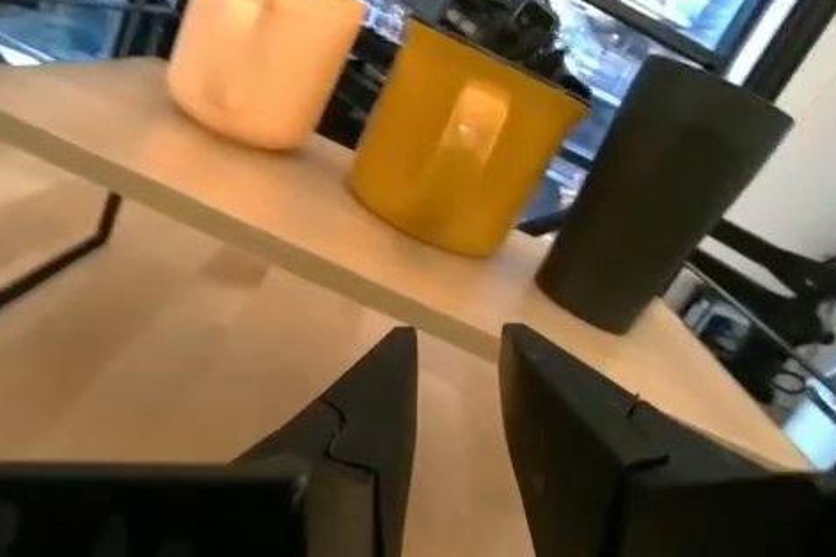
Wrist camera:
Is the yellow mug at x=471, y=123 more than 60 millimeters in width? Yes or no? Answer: Yes.
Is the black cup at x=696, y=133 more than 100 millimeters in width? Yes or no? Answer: No.
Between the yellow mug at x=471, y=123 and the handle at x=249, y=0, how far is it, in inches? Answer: I get 4.5 inches.
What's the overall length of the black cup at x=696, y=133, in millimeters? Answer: around 130 millimeters
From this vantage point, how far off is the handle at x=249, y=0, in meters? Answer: The depth is 0.258 meters.
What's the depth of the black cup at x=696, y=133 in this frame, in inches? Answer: Roughly 10.3 inches from the viewpoint.
